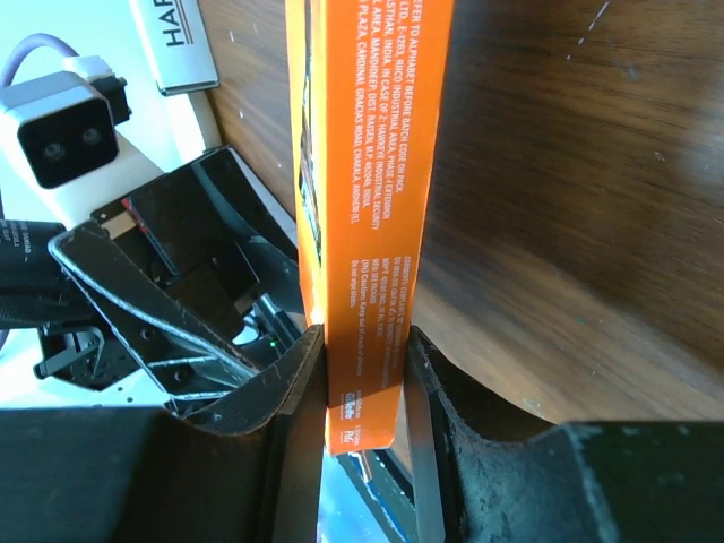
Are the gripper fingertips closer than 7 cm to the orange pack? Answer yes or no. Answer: no
